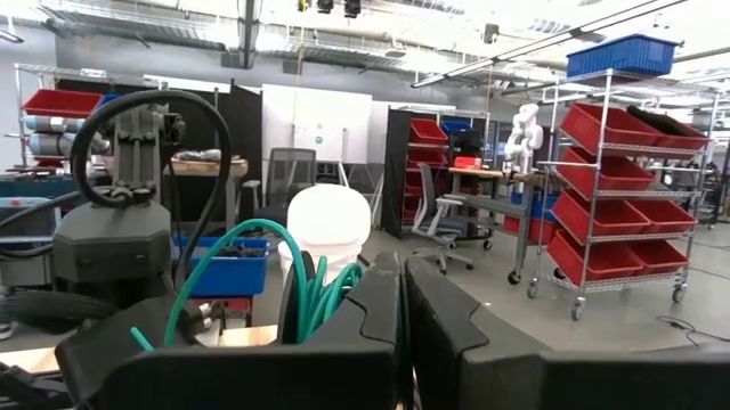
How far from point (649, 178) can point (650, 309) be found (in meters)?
1.036

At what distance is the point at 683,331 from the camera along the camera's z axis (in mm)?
2502

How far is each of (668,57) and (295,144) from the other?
3610mm

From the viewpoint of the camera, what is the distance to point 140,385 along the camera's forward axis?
1.37 inches

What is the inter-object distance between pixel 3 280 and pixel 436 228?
3084 mm

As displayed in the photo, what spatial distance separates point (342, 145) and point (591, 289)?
10.947 feet

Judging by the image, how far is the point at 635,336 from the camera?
2.397 metres

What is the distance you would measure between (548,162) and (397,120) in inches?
92.60

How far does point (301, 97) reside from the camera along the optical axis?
455.4cm

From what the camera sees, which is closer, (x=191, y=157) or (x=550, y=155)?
(x=191, y=157)

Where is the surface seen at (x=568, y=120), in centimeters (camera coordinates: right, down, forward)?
(151.4, -65.2, 274.1)

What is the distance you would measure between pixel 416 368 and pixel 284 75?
19.431ft

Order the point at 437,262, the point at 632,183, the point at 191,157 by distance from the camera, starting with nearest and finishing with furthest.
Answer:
the point at 191,157, the point at 632,183, the point at 437,262

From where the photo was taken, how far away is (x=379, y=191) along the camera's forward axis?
5223 millimetres

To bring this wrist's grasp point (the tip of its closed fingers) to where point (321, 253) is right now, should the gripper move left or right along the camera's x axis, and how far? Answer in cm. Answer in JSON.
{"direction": "left", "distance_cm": 23.8}

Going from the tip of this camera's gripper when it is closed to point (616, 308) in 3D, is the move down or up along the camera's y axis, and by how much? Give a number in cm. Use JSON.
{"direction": "down", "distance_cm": 76.7}

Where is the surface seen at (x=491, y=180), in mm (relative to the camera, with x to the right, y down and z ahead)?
(1256, -267, 3709)

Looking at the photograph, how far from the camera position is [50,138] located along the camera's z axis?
75.66 inches

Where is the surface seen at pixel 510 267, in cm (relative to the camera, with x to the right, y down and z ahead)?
(144.5, 60.4, 368.8)

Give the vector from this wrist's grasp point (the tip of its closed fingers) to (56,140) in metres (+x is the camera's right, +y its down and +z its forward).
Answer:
(-1.652, -0.370, 1.820)

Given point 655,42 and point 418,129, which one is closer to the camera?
point 655,42

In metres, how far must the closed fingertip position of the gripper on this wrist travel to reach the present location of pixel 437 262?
3.640

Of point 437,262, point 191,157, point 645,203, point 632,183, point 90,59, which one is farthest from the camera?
point 90,59

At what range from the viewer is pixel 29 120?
188.5 cm

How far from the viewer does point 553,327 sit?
248.3cm

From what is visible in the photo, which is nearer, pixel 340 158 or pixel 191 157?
pixel 191 157

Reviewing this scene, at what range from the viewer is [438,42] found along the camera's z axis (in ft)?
16.765
